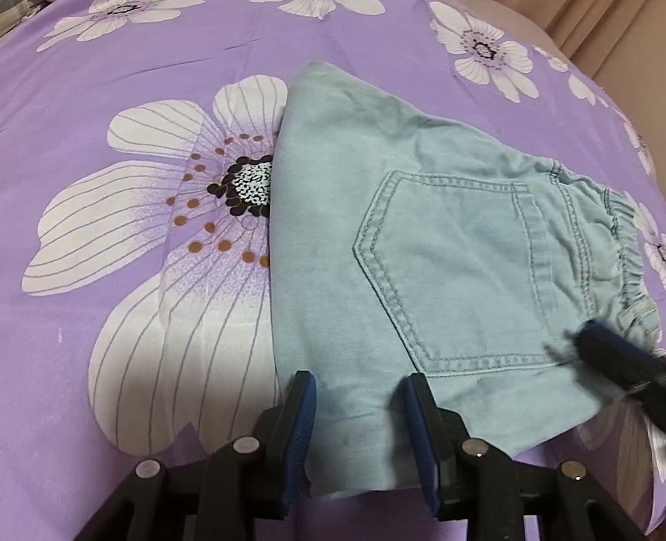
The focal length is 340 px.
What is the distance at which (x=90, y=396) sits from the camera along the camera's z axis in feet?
0.28

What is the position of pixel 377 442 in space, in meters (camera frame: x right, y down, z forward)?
(0.014, 0.057, 0.099)

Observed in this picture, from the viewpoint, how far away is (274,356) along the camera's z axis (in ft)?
0.37

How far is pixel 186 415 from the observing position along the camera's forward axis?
0.09 metres

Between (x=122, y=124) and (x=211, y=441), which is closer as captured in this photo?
(x=211, y=441)

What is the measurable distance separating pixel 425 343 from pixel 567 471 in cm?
7.2

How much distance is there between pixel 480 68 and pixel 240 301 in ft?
1.60

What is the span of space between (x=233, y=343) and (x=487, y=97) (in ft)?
1.35

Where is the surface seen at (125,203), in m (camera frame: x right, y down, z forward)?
(-0.097, -0.033, 0.132)

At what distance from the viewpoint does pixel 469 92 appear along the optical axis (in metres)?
0.33

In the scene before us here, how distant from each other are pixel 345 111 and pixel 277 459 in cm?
15.3

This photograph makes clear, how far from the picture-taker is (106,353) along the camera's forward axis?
9.7cm

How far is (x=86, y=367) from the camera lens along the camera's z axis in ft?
0.30

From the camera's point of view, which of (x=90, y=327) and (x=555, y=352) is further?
(x=555, y=352)

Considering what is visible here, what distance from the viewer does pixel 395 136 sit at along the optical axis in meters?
0.16

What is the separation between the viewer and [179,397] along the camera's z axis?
9.7cm

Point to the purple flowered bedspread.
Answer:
[88,107]

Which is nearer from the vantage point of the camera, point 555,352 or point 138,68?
point 555,352
